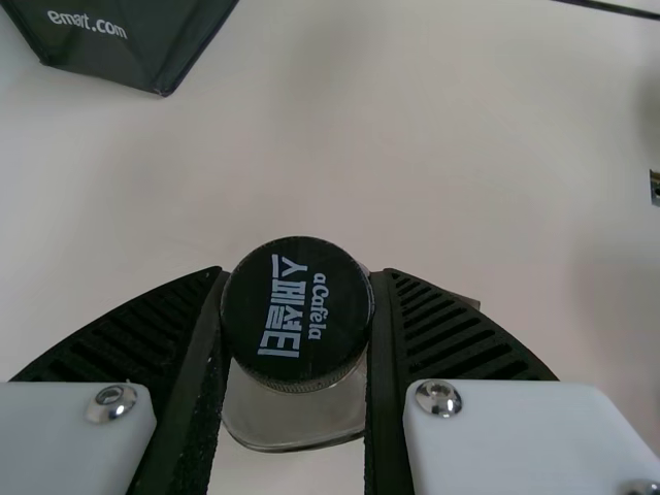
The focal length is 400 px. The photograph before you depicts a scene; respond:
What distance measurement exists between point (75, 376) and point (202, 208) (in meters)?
0.239

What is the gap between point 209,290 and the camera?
0.109 m

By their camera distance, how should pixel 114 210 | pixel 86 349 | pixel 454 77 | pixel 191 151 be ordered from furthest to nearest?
pixel 454 77 > pixel 191 151 > pixel 114 210 > pixel 86 349

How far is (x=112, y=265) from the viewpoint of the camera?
0.930ft

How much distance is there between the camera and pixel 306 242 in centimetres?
11.0

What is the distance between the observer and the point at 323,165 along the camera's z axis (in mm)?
330

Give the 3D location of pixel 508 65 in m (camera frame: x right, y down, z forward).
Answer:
(0.177, -0.174, 0.394)

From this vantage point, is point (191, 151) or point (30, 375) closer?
point (30, 375)

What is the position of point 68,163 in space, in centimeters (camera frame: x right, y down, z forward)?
(-21.2, -6.3, 32.3)

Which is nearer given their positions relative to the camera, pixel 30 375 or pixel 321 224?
pixel 30 375

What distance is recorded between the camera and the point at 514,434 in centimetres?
6.2

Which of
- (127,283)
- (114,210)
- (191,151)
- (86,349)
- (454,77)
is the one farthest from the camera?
(454,77)

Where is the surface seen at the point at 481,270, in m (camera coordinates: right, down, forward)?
(0.109, 0.021, 0.291)

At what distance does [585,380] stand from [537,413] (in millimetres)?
242

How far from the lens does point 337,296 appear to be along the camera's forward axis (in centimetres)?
10.2

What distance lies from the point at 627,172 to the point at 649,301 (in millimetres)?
117

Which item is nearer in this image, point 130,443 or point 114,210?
point 130,443

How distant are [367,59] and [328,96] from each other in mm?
64

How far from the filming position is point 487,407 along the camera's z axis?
0.217ft

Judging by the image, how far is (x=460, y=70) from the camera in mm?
388

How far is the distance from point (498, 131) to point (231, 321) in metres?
0.329

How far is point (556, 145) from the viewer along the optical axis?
349 millimetres

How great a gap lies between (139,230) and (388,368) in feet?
0.869
